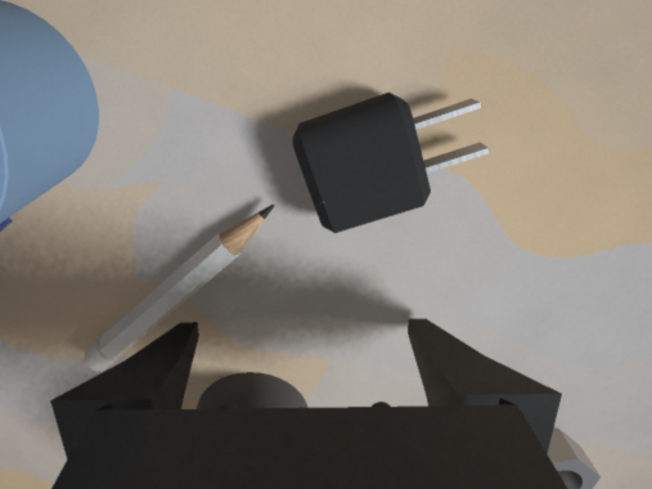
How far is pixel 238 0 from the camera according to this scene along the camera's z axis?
11.1 cm

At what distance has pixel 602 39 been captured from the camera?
4.79 inches

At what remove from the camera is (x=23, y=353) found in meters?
0.160

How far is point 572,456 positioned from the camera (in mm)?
178

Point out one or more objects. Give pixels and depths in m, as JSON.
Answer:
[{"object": "pencil", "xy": [172, 292], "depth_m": 0.141}, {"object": "charger", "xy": [372, 160], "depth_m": 0.115}]

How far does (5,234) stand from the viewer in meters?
0.138

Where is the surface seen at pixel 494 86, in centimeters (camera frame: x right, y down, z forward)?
(4.6, -4.4, 12.6)

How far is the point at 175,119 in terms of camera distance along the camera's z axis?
12.4 cm

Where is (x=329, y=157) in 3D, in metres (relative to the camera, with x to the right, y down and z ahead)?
(0.001, -0.023, 0.114)

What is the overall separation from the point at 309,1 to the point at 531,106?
0.069m

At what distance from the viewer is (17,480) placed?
192mm

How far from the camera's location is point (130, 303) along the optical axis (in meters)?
0.153
